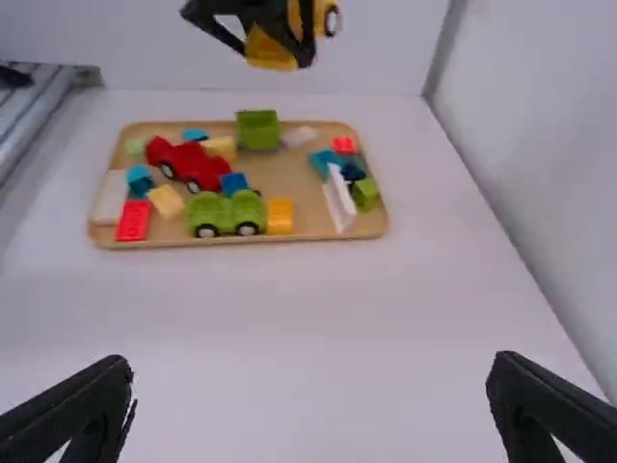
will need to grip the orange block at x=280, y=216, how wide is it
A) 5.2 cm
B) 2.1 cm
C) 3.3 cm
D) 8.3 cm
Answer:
C) 3.3 cm
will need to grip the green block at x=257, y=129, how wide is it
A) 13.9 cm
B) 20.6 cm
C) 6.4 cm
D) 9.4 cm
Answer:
C) 6.4 cm
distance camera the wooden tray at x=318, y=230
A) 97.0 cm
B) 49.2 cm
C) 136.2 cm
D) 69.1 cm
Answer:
B) 49.2 cm
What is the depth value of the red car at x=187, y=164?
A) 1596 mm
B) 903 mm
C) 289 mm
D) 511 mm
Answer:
D) 511 mm
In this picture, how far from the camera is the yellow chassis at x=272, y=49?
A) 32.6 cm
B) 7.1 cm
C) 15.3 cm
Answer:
A) 32.6 cm
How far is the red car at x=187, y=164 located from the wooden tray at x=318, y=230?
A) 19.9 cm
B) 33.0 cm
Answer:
A) 19.9 cm
